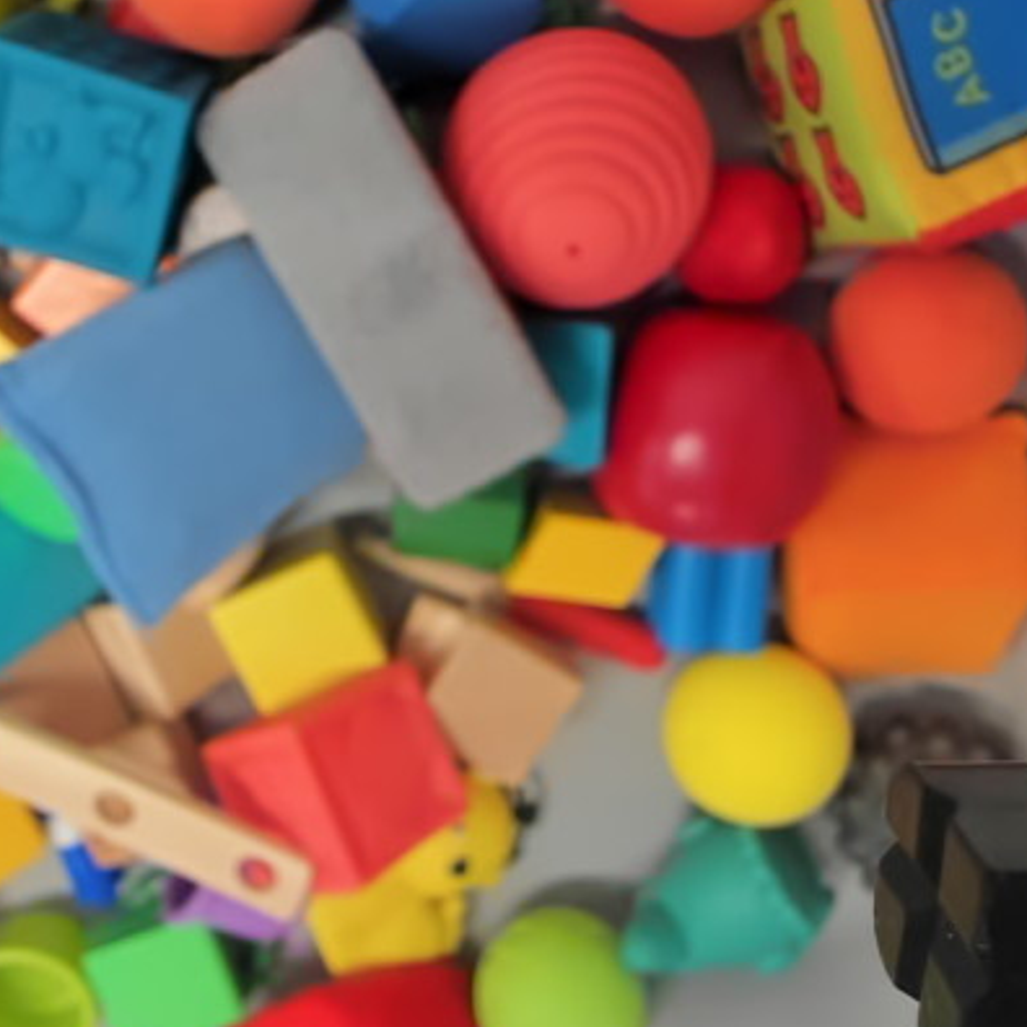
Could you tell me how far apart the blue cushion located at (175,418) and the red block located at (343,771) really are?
It comes to 11.5 cm.
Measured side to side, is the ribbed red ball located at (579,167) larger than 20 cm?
no
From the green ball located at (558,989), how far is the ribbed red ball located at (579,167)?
Best guess: 26.6 cm.
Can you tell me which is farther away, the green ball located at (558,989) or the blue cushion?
I think the green ball.
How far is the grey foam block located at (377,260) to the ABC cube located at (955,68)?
It's about 15.4 cm.
